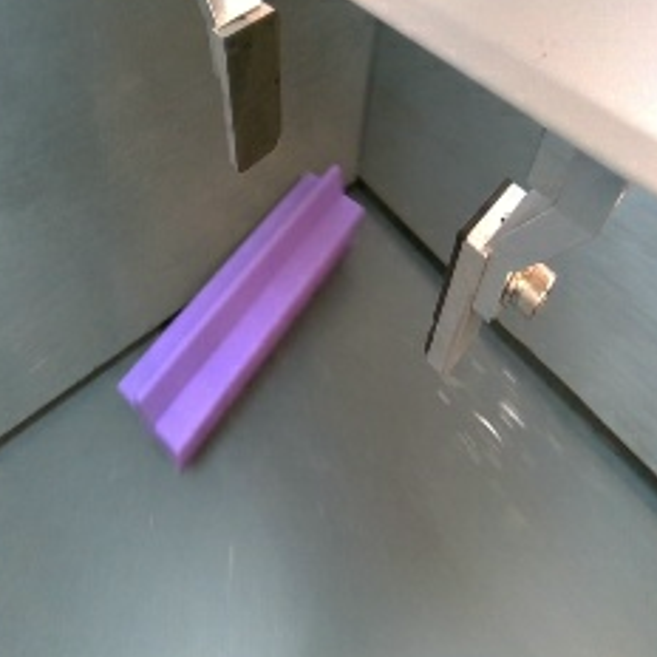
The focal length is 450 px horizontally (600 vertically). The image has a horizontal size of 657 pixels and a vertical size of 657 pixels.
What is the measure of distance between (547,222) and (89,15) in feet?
0.75

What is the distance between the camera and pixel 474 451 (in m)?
0.23

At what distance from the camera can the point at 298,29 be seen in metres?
0.27

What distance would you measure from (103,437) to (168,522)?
0.167ft

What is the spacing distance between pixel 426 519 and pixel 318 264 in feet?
0.37

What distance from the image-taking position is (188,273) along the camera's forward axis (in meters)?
0.25

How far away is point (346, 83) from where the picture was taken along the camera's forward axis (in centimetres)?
29.6

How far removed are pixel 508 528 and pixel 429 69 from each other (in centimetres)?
20.8

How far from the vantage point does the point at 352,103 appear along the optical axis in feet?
0.98

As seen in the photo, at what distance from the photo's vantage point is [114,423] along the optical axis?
22.6 centimetres

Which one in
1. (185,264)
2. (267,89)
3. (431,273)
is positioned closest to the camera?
(267,89)

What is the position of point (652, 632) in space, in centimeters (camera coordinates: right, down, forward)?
(14.0, 9.9, 19.6)

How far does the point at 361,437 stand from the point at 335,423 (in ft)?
0.05

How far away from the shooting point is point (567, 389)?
0.794 ft

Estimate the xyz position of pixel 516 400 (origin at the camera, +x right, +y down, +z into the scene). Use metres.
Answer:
(0.102, 0.030, 0.245)

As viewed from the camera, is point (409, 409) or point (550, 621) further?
point (409, 409)

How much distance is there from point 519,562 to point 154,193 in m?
0.23

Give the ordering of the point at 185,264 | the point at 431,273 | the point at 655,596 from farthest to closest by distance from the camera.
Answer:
1. the point at 431,273
2. the point at 185,264
3. the point at 655,596

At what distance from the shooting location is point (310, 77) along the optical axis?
0.922ft

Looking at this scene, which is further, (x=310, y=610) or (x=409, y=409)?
(x=409, y=409)

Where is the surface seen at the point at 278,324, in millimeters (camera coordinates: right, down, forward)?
(-26, -2, 231)

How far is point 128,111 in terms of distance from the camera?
0.23 m
